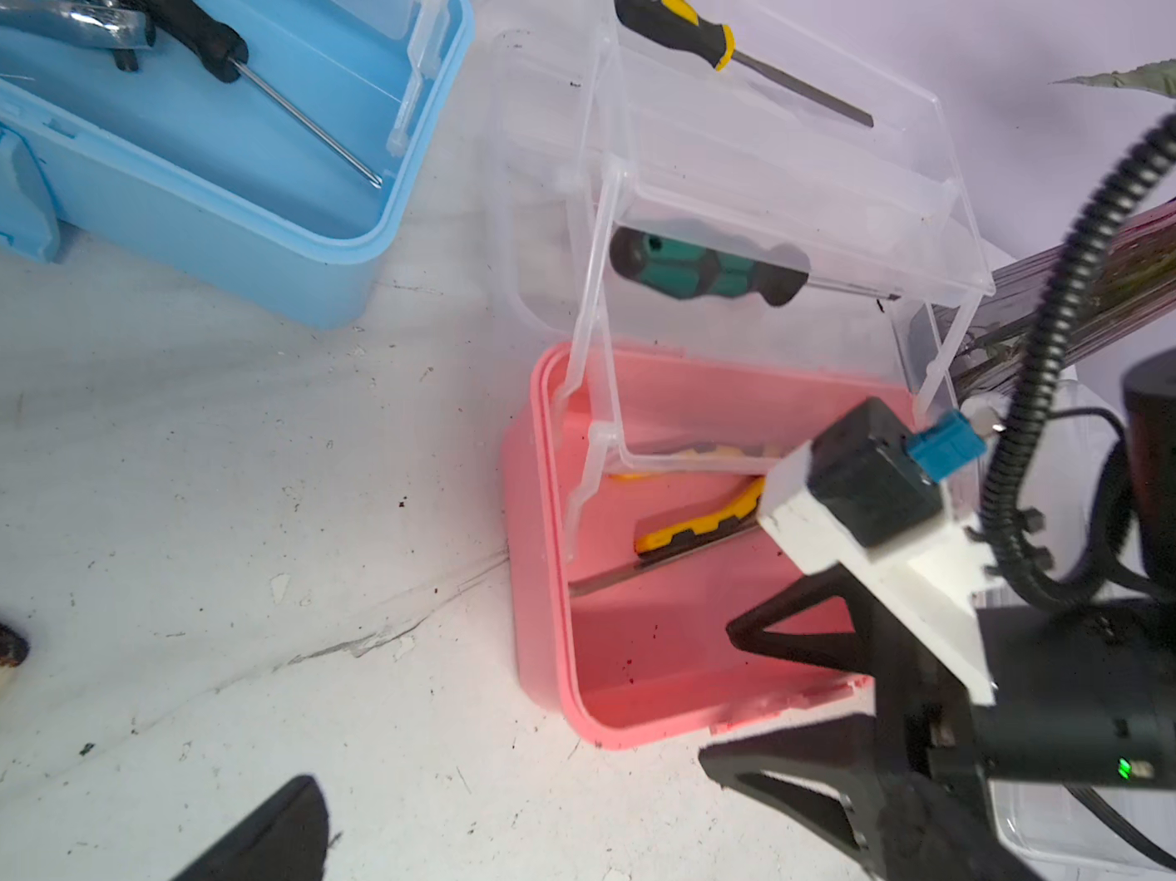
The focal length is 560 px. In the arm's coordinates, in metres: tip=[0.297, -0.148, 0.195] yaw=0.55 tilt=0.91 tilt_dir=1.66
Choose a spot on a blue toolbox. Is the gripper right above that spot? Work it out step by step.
Blue toolbox: pixel (175, 200)
Going straight down, the gripper lands at: (416, 735)
Offset right in the image ≈ -0.109 m
Offset up in the image ≈ 0.170 m
Image right, in the arm's axes = (cos(yaw), sin(yaw)) = (cos(0.55), sin(0.55)) = (0.853, 0.523)
Image up, in the arm's axes = (-sin(yaw), cos(yaw)) = (-0.523, 0.853)
Move = offset right × image right + offset up × image up = -0.109 × (0.853, 0.523) + 0.170 × (-0.523, 0.853) = (-0.182, 0.088) m
New position = tip + move = (0.297, -0.148) + (-0.182, 0.088) = (0.115, -0.060) m
Distance to move = √((-0.182)² + 0.088²) = 0.202 m
Lined up (within 0.02 m)? 0.202 ≥ 0.02, so no
